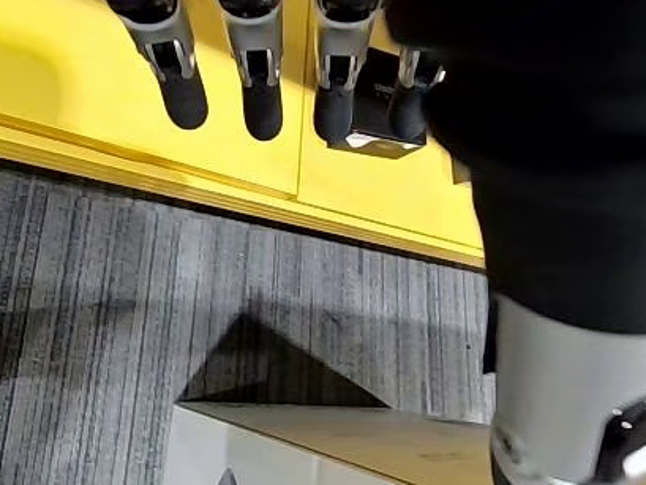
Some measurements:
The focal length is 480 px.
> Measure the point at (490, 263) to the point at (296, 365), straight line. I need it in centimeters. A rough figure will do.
about 62 cm
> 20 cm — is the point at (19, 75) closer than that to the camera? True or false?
false
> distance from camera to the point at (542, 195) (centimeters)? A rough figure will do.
about 5 cm
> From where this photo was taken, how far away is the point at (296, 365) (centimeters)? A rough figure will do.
about 65 cm
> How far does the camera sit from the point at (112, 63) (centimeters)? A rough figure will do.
about 41 cm
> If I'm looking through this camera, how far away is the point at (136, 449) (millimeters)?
about 536 mm
